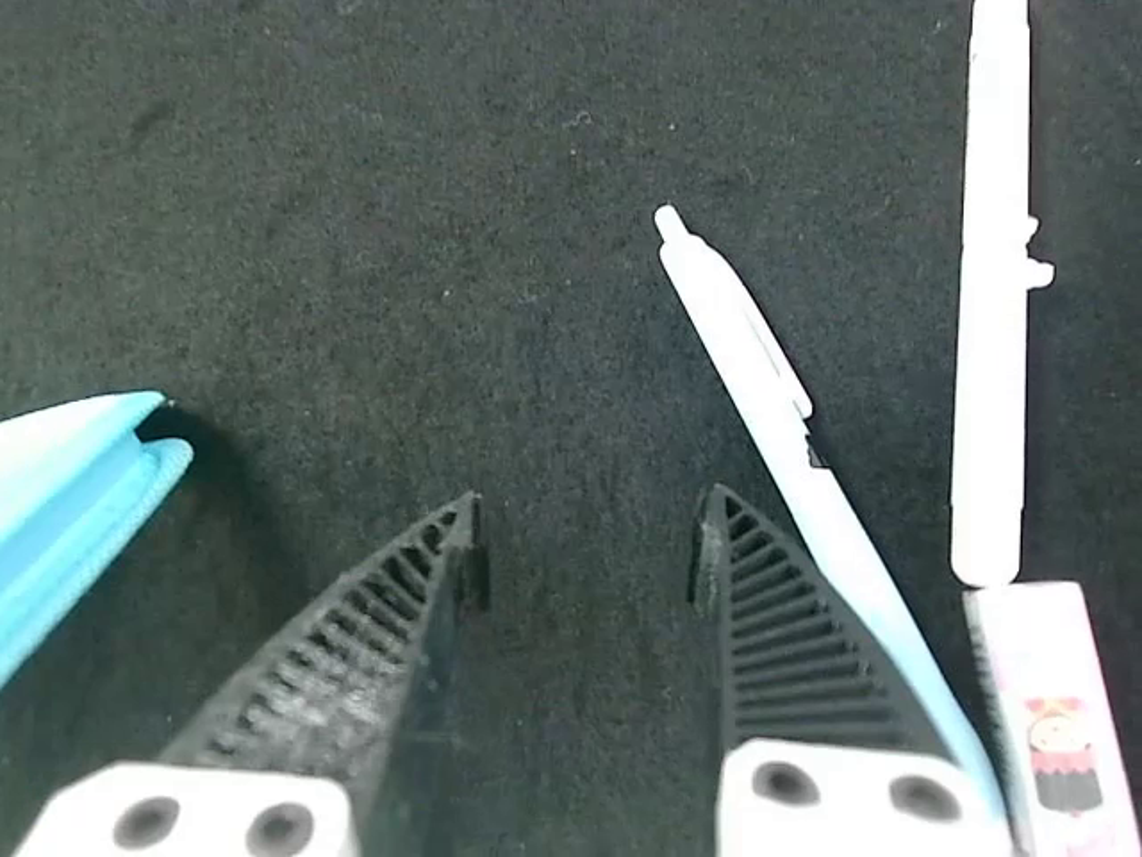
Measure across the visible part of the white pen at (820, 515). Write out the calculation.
Physical size ≈ 1.2 cm
Endpoints: (798, 527), (847, 502)
Size in the image = √((847 − 798)² + (527 − 502)²) = 55 px
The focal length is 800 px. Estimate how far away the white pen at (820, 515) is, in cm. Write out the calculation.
Depth = focal length × physical size ÷ size in the image = 800 × 1.2 ÷ 55 = 17.5 cm
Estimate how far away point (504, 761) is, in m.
0.174
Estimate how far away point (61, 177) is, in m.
0.254
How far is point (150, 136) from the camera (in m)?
0.249
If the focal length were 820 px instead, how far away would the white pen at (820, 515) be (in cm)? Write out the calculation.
Depth = focal length × physical size ÷ size in the image = 820 × 1.2 ÷ 55 = 17.9 cm
